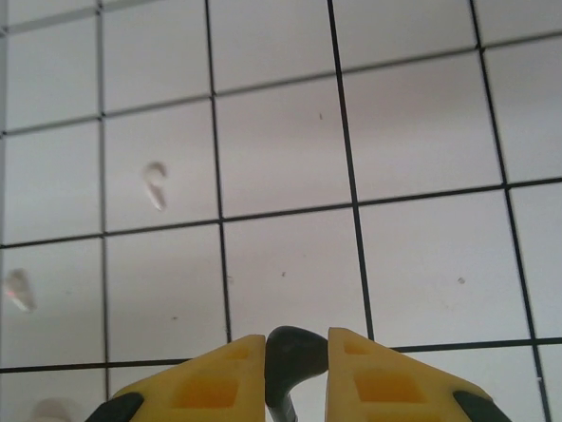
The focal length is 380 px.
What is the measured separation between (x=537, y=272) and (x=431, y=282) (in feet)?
0.216

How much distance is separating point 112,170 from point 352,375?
290 mm

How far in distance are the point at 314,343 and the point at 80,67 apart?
1.111ft

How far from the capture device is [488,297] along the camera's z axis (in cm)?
23.8

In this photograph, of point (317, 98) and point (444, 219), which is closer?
point (444, 219)

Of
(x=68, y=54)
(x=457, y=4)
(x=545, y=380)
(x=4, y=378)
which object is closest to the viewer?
(x=545, y=380)

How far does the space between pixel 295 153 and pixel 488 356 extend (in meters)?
0.187

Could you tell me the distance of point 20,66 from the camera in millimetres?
342

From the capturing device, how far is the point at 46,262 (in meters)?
0.309

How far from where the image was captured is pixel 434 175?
25.6cm

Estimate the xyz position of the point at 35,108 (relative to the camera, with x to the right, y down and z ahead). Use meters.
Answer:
(-0.216, -0.090, 0.332)

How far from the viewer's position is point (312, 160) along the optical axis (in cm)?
27.5

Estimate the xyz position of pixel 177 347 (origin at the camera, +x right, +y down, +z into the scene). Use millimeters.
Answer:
(-77, 101, 276)

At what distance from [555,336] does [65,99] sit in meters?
0.412

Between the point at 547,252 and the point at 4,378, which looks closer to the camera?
the point at 547,252

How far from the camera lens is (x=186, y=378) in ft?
0.229

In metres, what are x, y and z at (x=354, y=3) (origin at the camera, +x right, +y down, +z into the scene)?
(0.056, -0.158, 0.285)

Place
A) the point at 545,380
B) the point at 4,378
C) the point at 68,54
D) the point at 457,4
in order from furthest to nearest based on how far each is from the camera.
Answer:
the point at 68,54, the point at 4,378, the point at 457,4, the point at 545,380

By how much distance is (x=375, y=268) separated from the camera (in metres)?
0.255

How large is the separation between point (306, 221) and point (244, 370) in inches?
7.91

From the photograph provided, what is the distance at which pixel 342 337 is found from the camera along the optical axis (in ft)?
0.277

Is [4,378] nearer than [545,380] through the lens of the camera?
No

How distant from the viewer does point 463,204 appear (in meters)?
0.249
